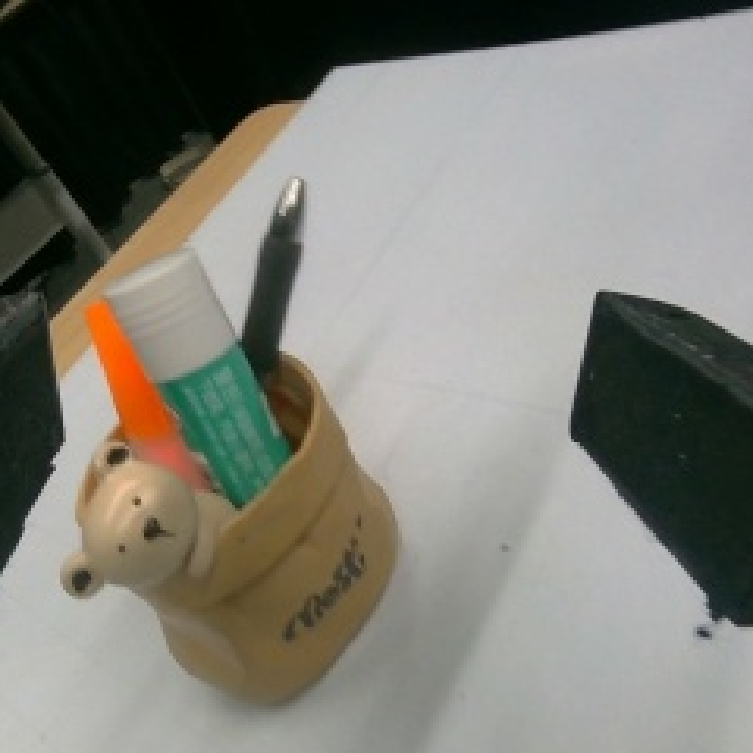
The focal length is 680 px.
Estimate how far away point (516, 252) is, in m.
0.307
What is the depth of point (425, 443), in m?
0.255
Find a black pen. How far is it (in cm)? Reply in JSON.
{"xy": [280, 249], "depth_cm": 18.3}
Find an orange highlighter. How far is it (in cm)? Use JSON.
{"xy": [152, 431], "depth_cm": 19.2}
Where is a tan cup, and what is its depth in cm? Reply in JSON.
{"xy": [261, 619], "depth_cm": 18.1}
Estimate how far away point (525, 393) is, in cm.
25.2
